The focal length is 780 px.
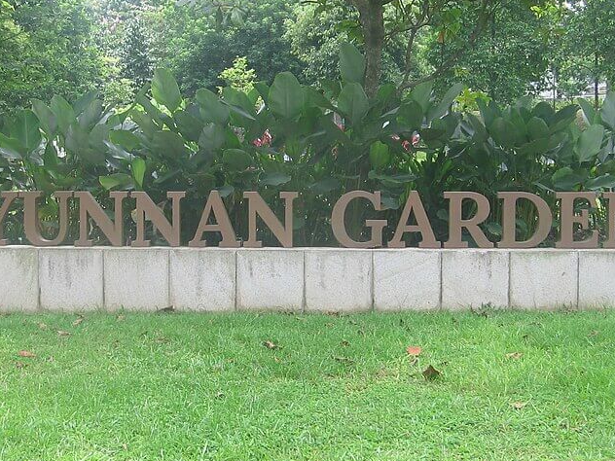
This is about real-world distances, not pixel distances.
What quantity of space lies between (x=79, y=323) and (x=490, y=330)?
2429mm

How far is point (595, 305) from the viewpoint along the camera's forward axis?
5.01 meters

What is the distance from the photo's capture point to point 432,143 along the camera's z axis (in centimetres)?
565

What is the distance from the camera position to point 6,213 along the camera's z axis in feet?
17.8

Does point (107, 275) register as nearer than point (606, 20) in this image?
Yes

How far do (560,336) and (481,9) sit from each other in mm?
3588

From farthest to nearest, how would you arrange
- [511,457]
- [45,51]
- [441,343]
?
[45,51] → [441,343] → [511,457]

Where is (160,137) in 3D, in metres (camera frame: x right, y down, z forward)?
(-1.03, -0.65, 5.43)

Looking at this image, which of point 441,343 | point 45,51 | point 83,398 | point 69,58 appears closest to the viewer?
point 83,398

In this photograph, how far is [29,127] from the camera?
5834 millimetres

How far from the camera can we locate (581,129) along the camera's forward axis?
6.12m

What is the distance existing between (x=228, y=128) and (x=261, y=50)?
2239 cm

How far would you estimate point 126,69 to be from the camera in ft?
112

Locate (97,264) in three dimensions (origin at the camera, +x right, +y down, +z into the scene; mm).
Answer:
(-1373, 217, 5160)

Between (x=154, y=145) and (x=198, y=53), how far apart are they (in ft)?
77.5

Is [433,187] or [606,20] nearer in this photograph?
[433,187]

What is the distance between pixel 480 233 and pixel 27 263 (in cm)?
300

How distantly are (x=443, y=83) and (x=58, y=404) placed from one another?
15.0 m

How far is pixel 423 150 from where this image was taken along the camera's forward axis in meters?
5.71

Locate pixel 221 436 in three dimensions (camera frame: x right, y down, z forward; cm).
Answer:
(-32, 77, 299)

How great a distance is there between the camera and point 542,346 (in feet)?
13.3

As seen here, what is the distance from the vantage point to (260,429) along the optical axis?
3056 millimetres

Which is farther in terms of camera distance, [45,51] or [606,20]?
[606,20]
